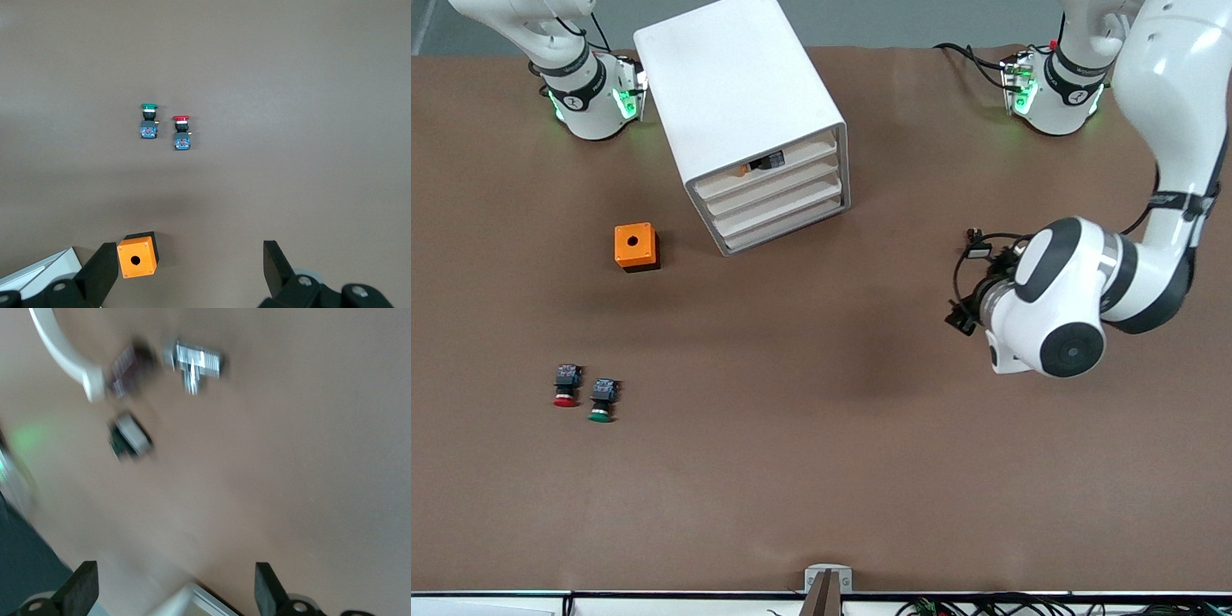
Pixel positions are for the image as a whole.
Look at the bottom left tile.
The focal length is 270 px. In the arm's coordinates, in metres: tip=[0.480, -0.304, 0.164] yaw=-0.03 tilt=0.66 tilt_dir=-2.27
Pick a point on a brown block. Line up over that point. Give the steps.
Brown block: at (130, 364)
Going straight down, the gripper lands at: (249, 455)
Gap right in the picture: about -0.123 m
Gap up in the picture: about 0.089 m
Picture right, in the arm's axes = (cos(yaw), sin(yaw)) = (cos(-0.03), sin(-0.03)) = (1.000, -0.030)
Picture up, in the arm's axes = (-sin(yaw), cos(yaw)) = (0.030, 1.000)
Move = gap right * picture right + gap up * picture up = -0.123 * (1.000, -0.030) + 0.089 * (0.030, 1.000) = (-0.120, 0.093) m
New position = tip + move = (0.480, -0.304) + (-0.120, 0.093) = (0.360, -0.211) m
Length of the move = sqrt((-0.120)^2 + 0.093^2) = 0.152 m
Already lined up (within 0.02 m)? 0.152 >= 0.02, so no
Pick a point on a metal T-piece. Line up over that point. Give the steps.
Metal T-piece: at (192, 362)
Going straight down, the gripper lands at: (249, 455)
Gap right in the picture: about -0.056 m
Gap up in the picture: about 0.094 m
Picture right, in the arm's axes = (cos(yaw), sin(yaw)) = (cos(-0.03), sin(-0.03)) = (1.000, -0.030)
Picture up, in the arm's axes = (-sin(yaw), cos(yaw)) = (0.030, 1.000)
Move = gap right * picture right + gap up * picture up = -0.056 * (1.000, -0.030) + 0.094 * (0.030, 1.000) = (-0.053, 0.096) m
New position = tip + move = (0.480, -0.304) + (-0.053, 0.096) = (0.427, -0.208) m
Length of the move = sqrt((-0.053)^2 + 0.096^2) = 0.110 m
Already lined up (within 0.02 m)? 0.110 >= 0.02, so no
